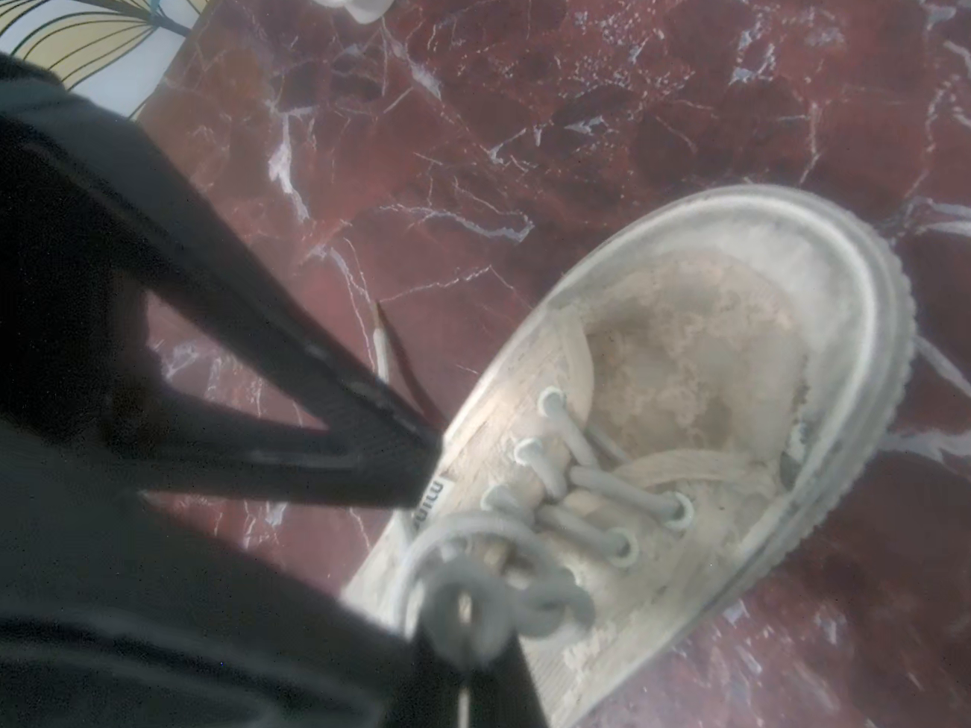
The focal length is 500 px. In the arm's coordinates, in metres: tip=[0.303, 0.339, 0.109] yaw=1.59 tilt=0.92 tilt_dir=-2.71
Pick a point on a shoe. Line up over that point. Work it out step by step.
Shoe: pixel (672, 421)
Where the gripper would land: (527, 592)
Error right in the image: about 0.036 m
Error up in the image: about 0.040 m
Image right, in the arm's axes = (cos(yaw), sin(yaw)) = (cos(1.59), sin(1.59)) = (-0.019, 1.000)
Image up, in the arm's axes = (-sin(yaw), cos(yaw)) = (-1.000, -0.019)
Move = error right * image right + error up * image up = 0.036 * (-0.019, 1.000) + 0.040 * (-1.000, -0.019) = (-0.041, 0.035) m
New position = tip + move = (0.303, 0.339) + (-0.041, 0.035) = (0.262, 0.374) m
Distance to move = sqrt((-0.041)^2 + 0.035^2) = 0.054 m
Lined up to begin with (within 0.02 m)? 0.054 >= 0.02, so no
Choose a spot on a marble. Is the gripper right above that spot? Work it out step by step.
Marble: pixel (920, 51)
Where the gripper would land: (527, 592)
Error right in the image: about 0.124 m
Error up in the image: about 0.151 m
Image right, in the arm's axes = (cos(yaw), sin(yaw)) = (cos(1.59), sin(1.59)) = (-0.019, 1.000)
Image up, in the arm's axes = (-sin(yaw), cos(yaw)) = (-1.000, -0.019)
Move = error right * image right + error up * image up = 0.124 * (-0.019, 1.000) + 0.151 * (-1.000, -0.019) = (-0.153, 0.121) m
New position = tip + move = (0.303, 0.339) + (-0.153, 0.121) = (0.150, 0.460) m
Distance to move = sqrt((-0.153)^2 + 0.121^2) = 0.195 m
Lined up (within 0.02 m)? 0.195 >= 0.02, so no
